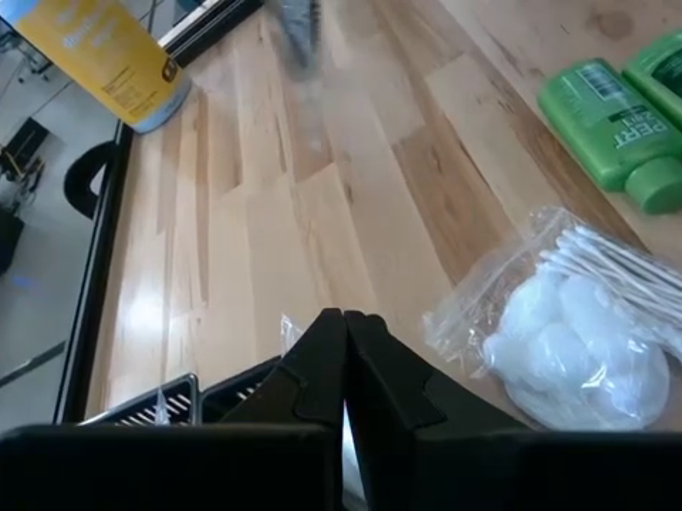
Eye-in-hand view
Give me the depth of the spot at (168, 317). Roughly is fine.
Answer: Around 38 centimeters.
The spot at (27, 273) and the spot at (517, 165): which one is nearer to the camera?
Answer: The spot at (517, 165).
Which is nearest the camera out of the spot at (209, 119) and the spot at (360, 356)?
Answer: The spot at (360, 356).
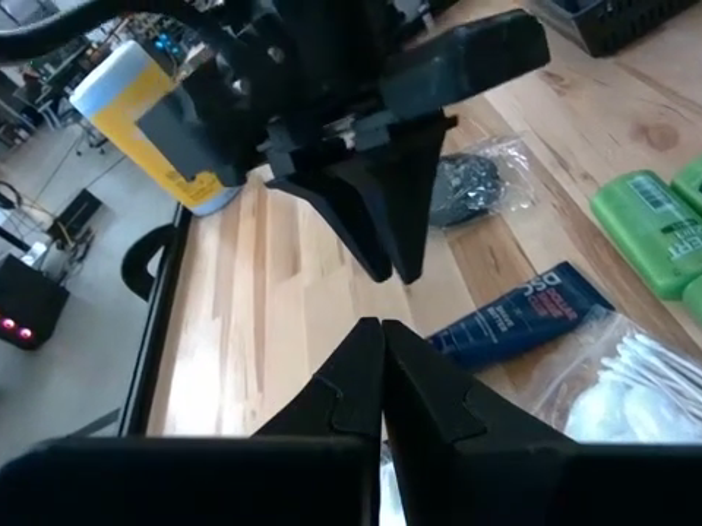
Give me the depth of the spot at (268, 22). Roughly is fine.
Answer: Around 18 centimeters.
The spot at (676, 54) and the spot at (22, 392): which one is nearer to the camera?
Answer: The spot at (676, 54).
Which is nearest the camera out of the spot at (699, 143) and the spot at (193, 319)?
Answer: The spot at (699, 143).
